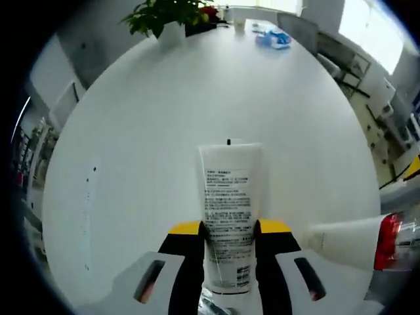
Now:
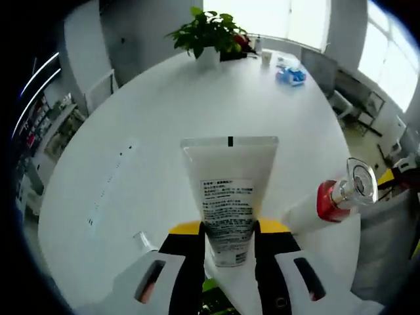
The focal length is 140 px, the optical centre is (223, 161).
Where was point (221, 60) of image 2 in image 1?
[187, 35]
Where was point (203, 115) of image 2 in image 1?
[172, 102]
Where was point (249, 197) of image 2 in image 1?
moved
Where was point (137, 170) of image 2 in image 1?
[107, 198]
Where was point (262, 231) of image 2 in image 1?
on the gripper
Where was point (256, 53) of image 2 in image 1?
[226, 22]
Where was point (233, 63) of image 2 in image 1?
[201, 35]
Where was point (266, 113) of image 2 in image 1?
[254, 85]
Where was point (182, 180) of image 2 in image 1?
[161, 205]
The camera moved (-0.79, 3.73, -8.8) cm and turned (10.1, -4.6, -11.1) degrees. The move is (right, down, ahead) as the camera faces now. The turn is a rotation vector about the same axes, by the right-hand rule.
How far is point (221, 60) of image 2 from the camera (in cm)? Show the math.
In image 1: (187, 35)
Lens distortion: too large to triangulate
Depth ≈ 68.8 cm
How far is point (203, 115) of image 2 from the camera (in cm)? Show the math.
In image 1: (172, 102)
Lens distortion: too large to triangulate
Depth ≈ 36.4 cm
